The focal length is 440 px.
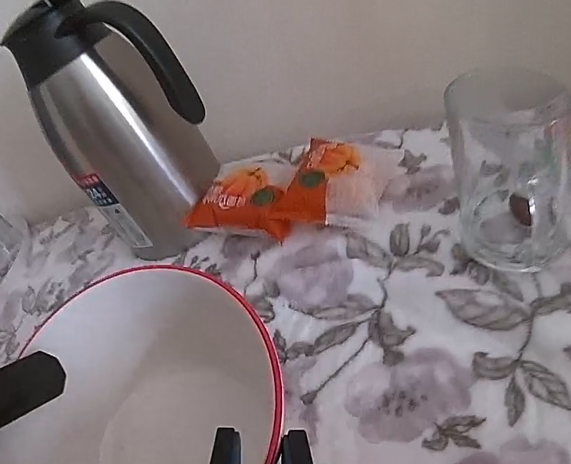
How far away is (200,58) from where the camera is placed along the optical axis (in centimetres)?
44.1

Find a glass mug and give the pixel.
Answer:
[511, 180]

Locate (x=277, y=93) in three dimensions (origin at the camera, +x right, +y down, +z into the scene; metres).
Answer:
(-0.007, -0.151, 0.462)

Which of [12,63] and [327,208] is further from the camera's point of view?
[12,63]

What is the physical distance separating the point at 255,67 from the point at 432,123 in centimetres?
19.2

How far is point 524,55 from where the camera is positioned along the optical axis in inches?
14.79

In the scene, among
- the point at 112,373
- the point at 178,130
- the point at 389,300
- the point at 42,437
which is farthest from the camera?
the point at 178,130

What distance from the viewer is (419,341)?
261 mm

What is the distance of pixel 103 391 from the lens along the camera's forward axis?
17.2 centimetres

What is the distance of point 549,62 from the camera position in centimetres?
37.1

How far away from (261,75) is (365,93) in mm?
109

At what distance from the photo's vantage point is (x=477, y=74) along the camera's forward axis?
0.255 metres

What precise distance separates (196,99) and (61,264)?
1.031ft

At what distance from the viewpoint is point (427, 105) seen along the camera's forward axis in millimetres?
436

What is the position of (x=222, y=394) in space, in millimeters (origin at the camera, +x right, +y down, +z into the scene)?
(-24, 62, 160)

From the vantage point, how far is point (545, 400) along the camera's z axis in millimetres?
204

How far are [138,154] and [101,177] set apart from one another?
0.039m

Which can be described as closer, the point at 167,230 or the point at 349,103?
the point at 167,230
